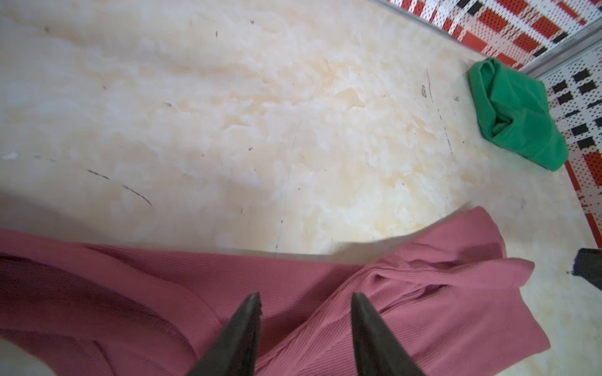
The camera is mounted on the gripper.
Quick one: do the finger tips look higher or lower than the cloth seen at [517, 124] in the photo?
Lower.

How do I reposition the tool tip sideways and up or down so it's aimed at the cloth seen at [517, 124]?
Right 330 mm and up 22 mm.

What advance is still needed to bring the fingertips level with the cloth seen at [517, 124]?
262 mm.

